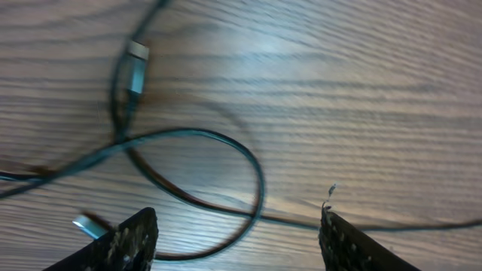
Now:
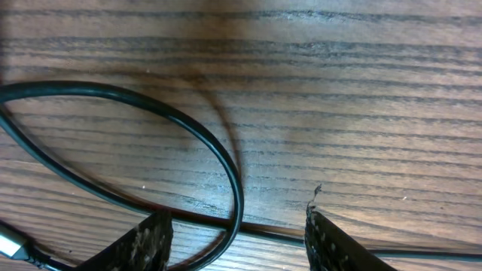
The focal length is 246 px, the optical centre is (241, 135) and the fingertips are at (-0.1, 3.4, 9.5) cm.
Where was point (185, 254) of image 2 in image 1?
[220, 239]
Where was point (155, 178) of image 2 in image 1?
[209, 184]
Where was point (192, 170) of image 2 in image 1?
[233, 178]
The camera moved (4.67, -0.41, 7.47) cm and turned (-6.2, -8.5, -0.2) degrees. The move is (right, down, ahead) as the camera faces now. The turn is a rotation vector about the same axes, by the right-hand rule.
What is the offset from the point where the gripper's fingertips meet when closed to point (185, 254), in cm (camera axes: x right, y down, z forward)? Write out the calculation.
Same point in image 1: (220, 239)
Lens distortion: small
Corrected for the turn = (220, 239) rotated by (6.2, 8.5, 0.2) degrees = (256, 209)
Disparity in x = 256 - 185 = 71 px
Pixels from centre = 256 - 241 = 15 px
Depth = (focal length * move right - pixels from centre * move ahead) / disparity = (246 * 4.67 - 15 * 7.47) / 71 = (1148.82 - 112.05) / 71 = 1036.77 / 71 = 14.6 cm
Right of the camera = (x - centre x) * depth / focal length = (185 - 241) * 14.6 / 246 = -3.3 cm
Down from the camera = (y - centre y) * depth / focal length = (254 - 135) * 14.6 / 246 = 7.1 cm
Offset = (right, down, depth) - fingertips = (-3.3, 7.1, 14.6) - (-0.1, 3.4, 9.5) = (-3.2, 3.7, 5.1) cm
Between the fingers? no
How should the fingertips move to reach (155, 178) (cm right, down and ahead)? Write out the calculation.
Same point in image 1: (209, 184)
Lens distortion: small
Corrected for the turn = (209, 184) rotated by (6.2, 8.5, 0.2) degrees = (246, 156)
Disparity in x = 246 - 155 = 91 px
Pixels from centre = 246 - 241 = 5 px
Depth = (focal length * move right - pixels from centre * move ahead) / disparity = (246 * 4.67 - 5 * 7.47) / 91 = (1148.82 - 37.35) / 91 = 1111.47 / 91 = 12.2 cm
Right of the camera = (x - centre x) * depth / focal length = (155 - 241) * 12.2 / 246 = -4.3 cm
Down from the camera = (y - centre y) * depth / focal length = (178 - 135) * 12.2 / 246 = 2.1 cm
Offset = (right, down, depth) - fingertips = (-4.3, 2.1, 12.2) - (-0.1, 3.4, 9.5) = (-4.2, -1.3, 2.7) cm
Between the fingers? no
